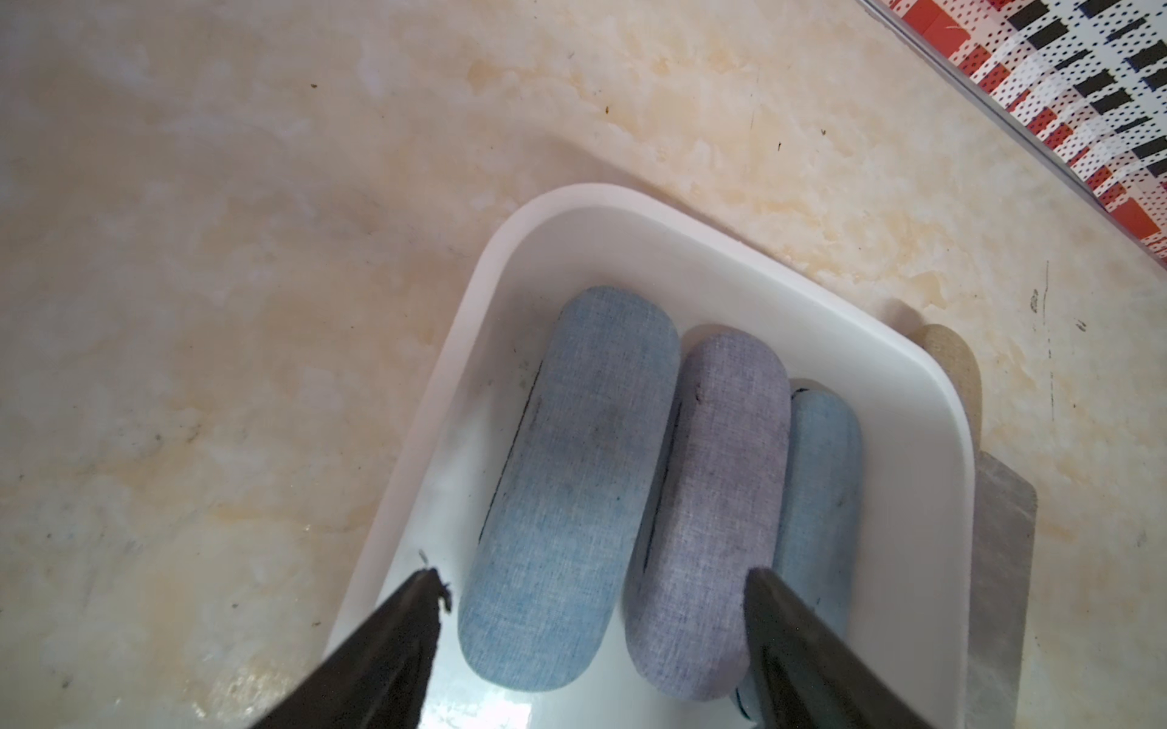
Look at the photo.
(1) How wide should I open the fingers to get around the light blue fabric case at (537, 603) (cm)?
Solution: 6.0 cm.
(2) Guess how far the light blue fabric case at (537, 603) is from the lens. In cm, please.
Solution: 15.4 cm.
